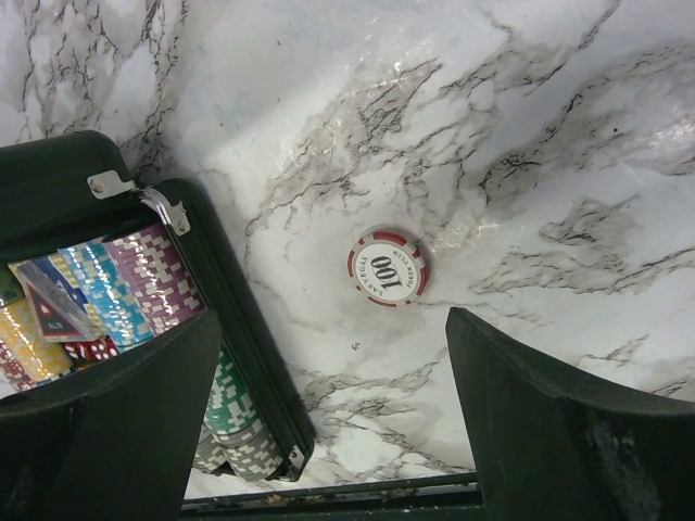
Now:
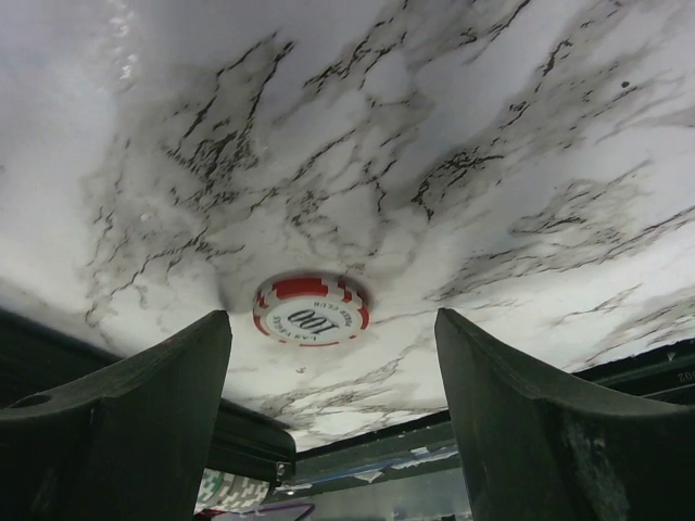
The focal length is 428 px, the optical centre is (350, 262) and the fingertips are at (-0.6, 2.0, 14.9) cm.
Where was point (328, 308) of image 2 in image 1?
[401, 260]
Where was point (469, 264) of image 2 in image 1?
[508, 259]
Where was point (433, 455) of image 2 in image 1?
out of view
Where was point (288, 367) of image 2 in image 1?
[347, 337]
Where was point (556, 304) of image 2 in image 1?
[573, 336]
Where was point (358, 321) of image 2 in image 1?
[417, 283]
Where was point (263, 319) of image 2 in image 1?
[355, 256]
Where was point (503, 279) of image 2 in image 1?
[531, 286]
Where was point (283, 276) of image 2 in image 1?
[382, 227]
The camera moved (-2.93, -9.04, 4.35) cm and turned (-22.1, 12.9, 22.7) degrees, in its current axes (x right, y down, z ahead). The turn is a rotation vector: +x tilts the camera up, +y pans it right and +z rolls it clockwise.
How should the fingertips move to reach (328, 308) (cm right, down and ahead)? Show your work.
Match in image 1: (401, 260)
Lens distortion: small
Without the rotation = (401, 260) rotated by (22.1, -12.9, -22.7) degrees = (266, 88)
Parallax in y = 88 - 308 = -220 px
Pixels from centre = 88 - 262 = -174 px
Depth = (focal length * move down - pixels from centre * move ahead) / parallax = (428 * (-9.04) - (-174) * 4.35) / (-220) = (-3869.12 - (-756.9)) / (-220) = -3112.22 / (-220) = 14.1 cm
Right of the camera = (x - centre x) * depth / focal length = (328 - 350) * 14.1 / 428 = -0.7 cm
Down from the camera = (y - centre y) * depth / focal length = (308 - 262) * 14.1 / 428 = 1.5 cm
From the fingertips = (right, down, depth) - fingertips = (-0.7, 1.5, 14.1) - (-0.6, 2.0, 14.9) = (-0.1, -0.5, -0.8) cm
If I closed now, would that point be between the fingertips? yes
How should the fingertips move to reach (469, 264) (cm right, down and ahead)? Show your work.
Match in image 1: (508, 259)
Lens distortion: small
Without the rotation = (508, 259) rotated by (22.1, -12.9, -22.7) degrees = (370, 46)
Parallax in y = 46 - 264 = -218 px
Pixels from centre = 46 - 262 = -216 px
Depth = (focal length * move down - pixels from centre * move ahead) / parallax = (428 * (-9.04) - (-216) * 4.35) / (-218) = (-3869.12 - (-939.6)) / (-218) = -2929.52 / (-218) = 13.4 cm
Right of the camera = (x - centre x) * depth / focal length = (469 - 350) * 13.4 / 428 = 3.7 cm
Down from the camera = (y - centre y) * depth / focal length = (264 - 262) * 13.4 / 428 = 0.1 cm
From the fingertips = (right, down, depth) - fingertips = (3.7, 0.1, 13.4) - (-0.6, 2.0, 14.9) = (4.3, -1.9, -1.5) cm
If I closed now, would that point be between the fingertips? no
